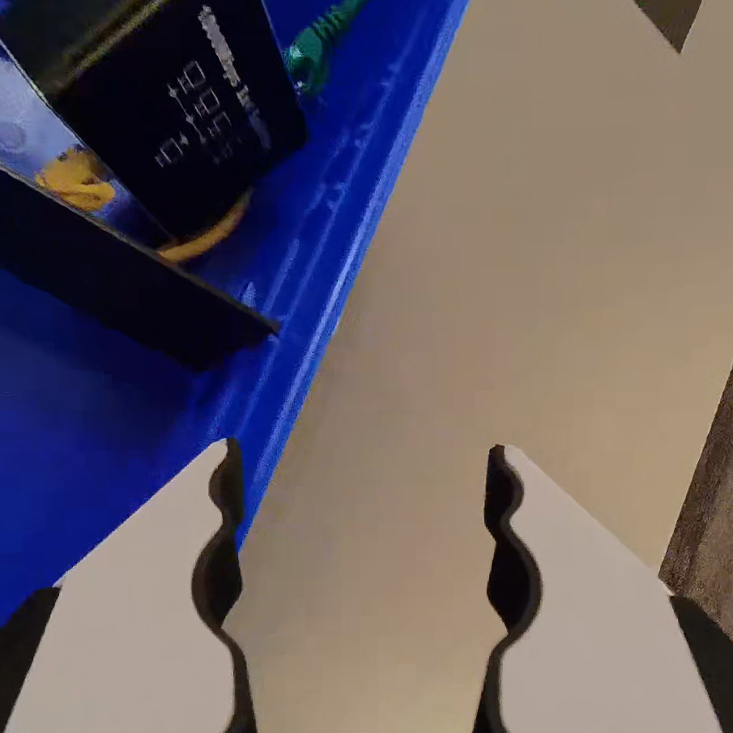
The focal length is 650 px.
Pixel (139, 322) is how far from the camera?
Estimated at 22.9 centimetres.

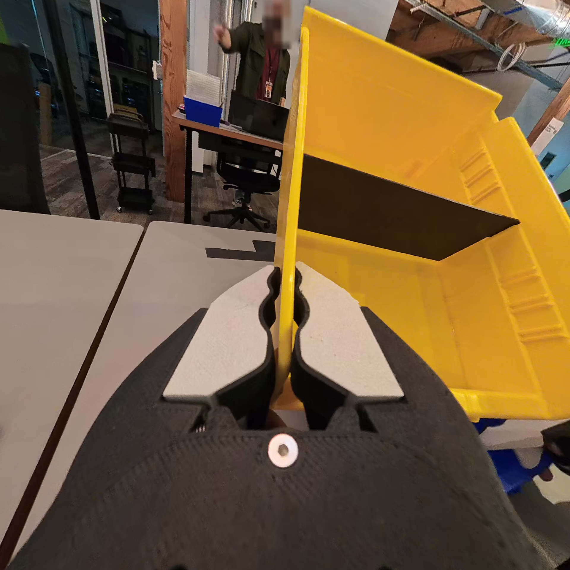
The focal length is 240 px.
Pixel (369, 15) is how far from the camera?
Estimated at 360.2 centimetres.

